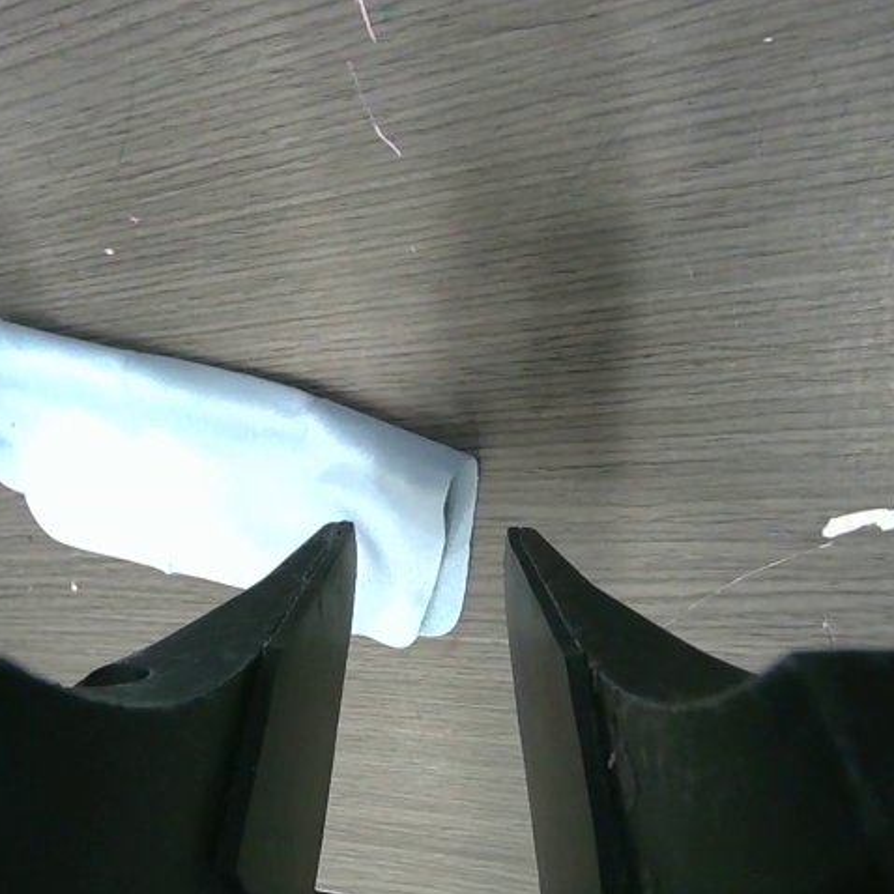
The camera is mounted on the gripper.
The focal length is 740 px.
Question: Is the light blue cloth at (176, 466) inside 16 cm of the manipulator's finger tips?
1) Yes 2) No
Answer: 1

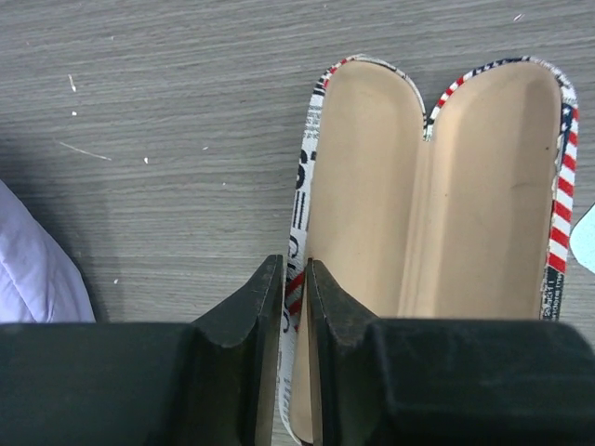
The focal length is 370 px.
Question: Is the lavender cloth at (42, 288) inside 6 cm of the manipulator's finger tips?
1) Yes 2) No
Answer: 2

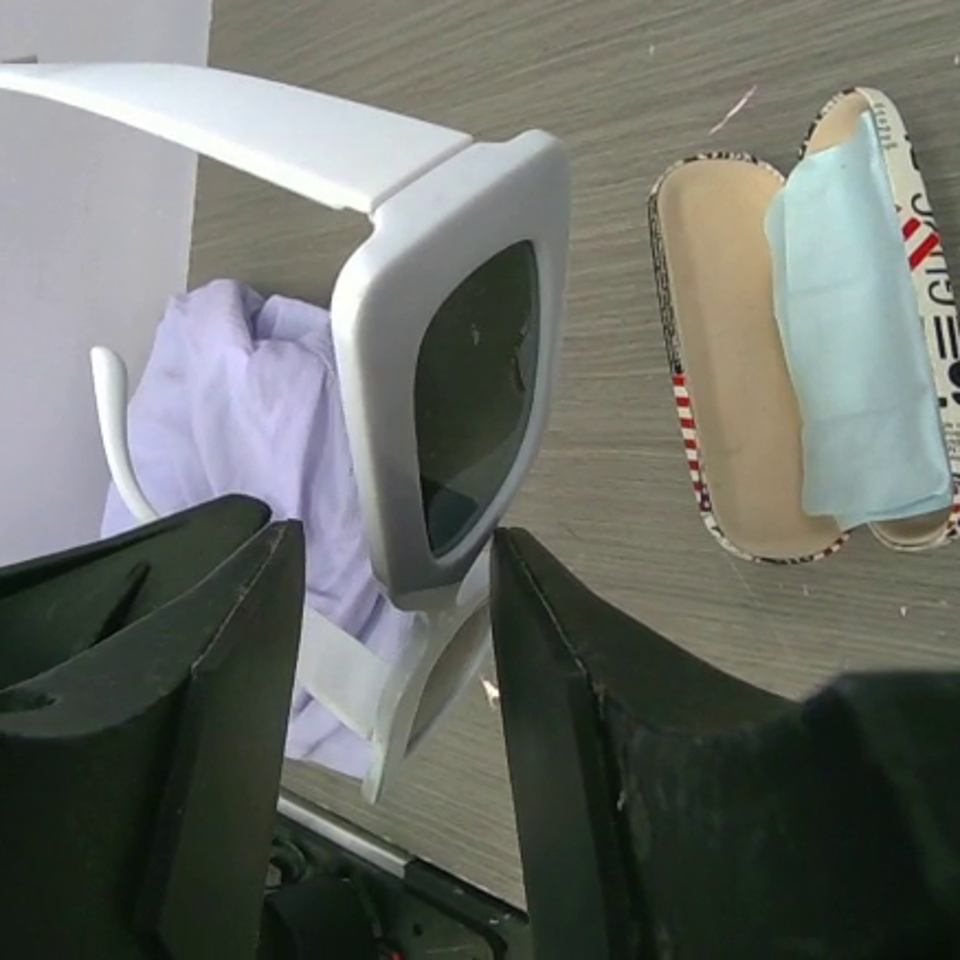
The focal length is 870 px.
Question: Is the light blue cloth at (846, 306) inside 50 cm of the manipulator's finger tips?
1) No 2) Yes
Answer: 2

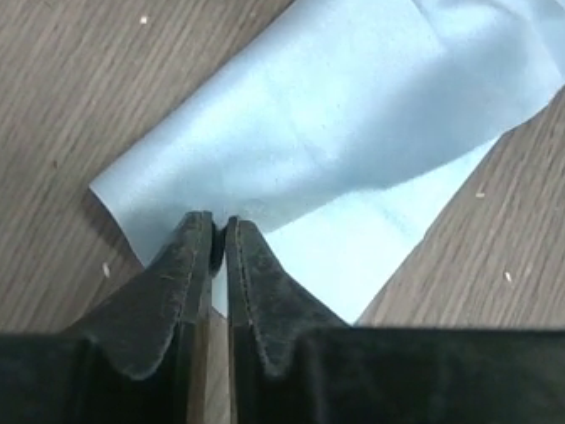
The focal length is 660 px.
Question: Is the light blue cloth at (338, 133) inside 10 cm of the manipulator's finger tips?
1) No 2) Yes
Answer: 2

